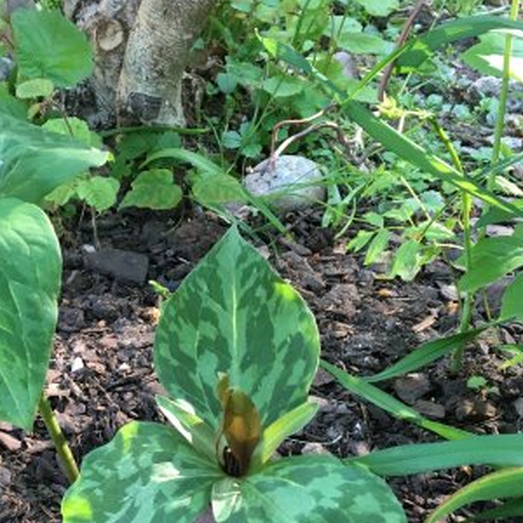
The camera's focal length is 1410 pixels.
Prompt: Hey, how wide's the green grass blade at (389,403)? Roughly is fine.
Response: 13mm.

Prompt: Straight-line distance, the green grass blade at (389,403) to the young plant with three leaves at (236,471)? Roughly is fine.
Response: 200mm.

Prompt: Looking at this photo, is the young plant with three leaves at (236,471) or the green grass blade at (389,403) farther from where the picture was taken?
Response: The green grass blade.

